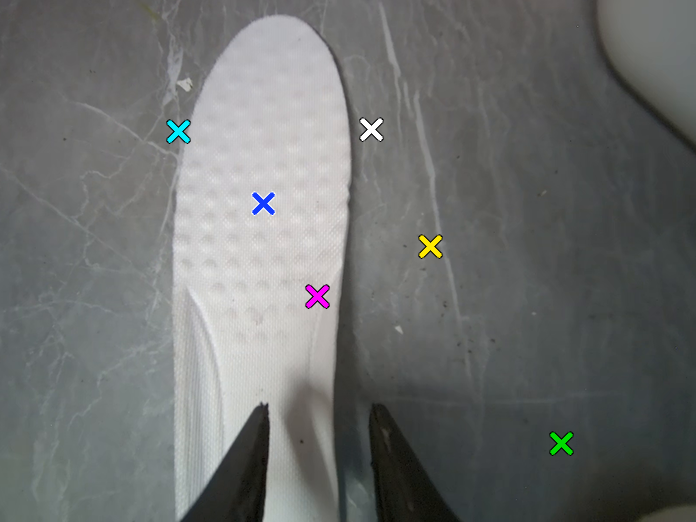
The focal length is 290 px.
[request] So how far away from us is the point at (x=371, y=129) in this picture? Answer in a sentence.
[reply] It's about 121 millimeters away.
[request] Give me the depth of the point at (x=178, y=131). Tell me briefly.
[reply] About 125 millimeters from the camera.
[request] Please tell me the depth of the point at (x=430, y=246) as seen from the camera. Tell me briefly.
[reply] Approximately 117 millimeters.
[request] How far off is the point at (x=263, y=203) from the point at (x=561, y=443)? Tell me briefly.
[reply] About 134 millimeters apart.
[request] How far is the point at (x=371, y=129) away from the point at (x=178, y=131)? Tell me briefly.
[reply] Looks like 87 millimeters.
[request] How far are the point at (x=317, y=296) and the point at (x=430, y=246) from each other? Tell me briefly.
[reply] About 47 millimeters, straight-line.
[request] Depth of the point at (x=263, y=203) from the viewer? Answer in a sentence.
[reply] It's roughly 116 millimeters from the lens.
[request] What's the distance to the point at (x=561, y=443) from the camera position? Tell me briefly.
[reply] 109 millimeters or so.
